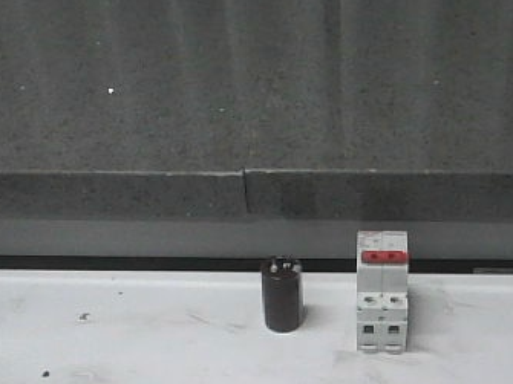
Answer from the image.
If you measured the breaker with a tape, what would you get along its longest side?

Approximately 8.6 cm.

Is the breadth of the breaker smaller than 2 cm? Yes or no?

no

